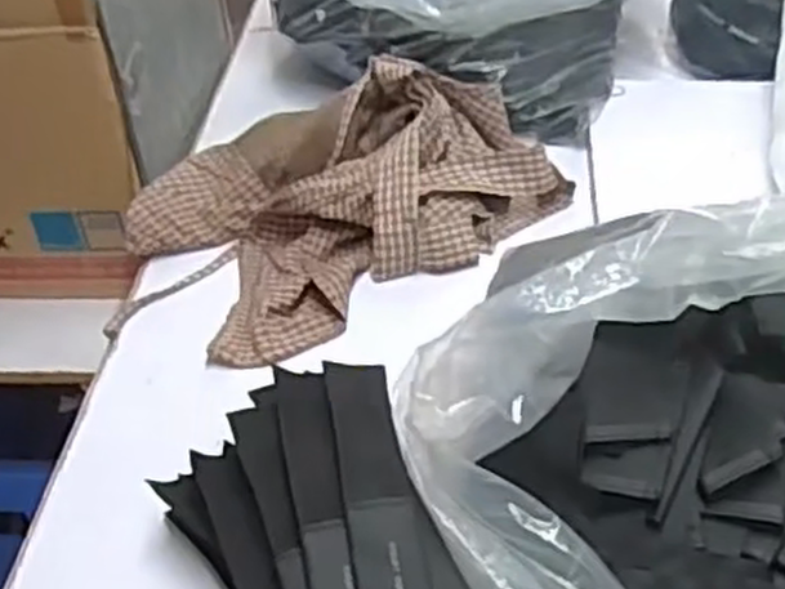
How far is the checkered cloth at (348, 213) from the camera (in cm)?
87.0
